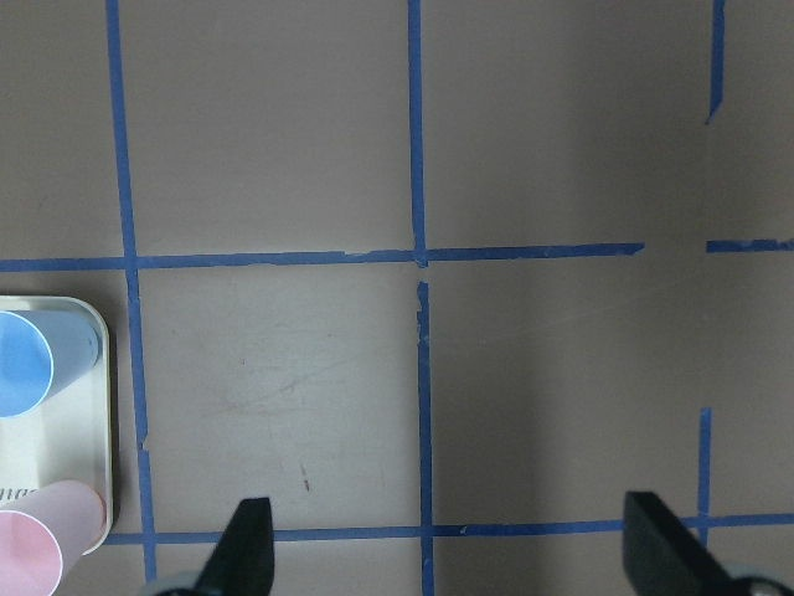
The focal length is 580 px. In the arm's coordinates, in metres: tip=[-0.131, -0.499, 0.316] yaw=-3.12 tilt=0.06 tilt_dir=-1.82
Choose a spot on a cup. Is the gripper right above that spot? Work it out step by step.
Cup: pixel (47, 347)
Spot straight below the gripper: (412, 347)
Error right in the image ≈ -0.255 m
Error up in the image ≈ 0.018 m
Image right, in the arm's axes = (cos(yaw), sin(yaw)) = (cos(-3.12), sin(-3.12)) = (-1.000, -0.022)
Image up, in the arm's axes = (-sin(yaw), cos(yaw)) = (0.022, -1.000)
Move = error right × image right + error up × image up = -0.255 × (-1.000, -0.022) + 0.018 × (0.022, -1.000) = (0.255, -0.012) m
Goal = tip + move = (-0.131, -0.499) + (0.255, -0.012) = (0.124, -0.511) m
Distance to move = √(0.255² + (-0.012)²) = 0.255 m
Lined up (within 0.02 m)? 0.255 ≥ 0.02, so no
